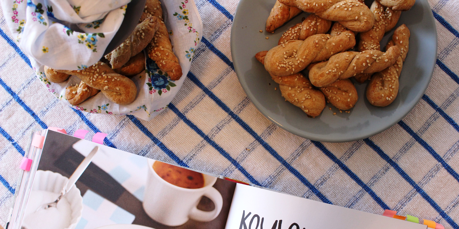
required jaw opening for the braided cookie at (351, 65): 24 millimeters.
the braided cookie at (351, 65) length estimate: 95 millimeters.
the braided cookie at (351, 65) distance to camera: 326 millimeters.
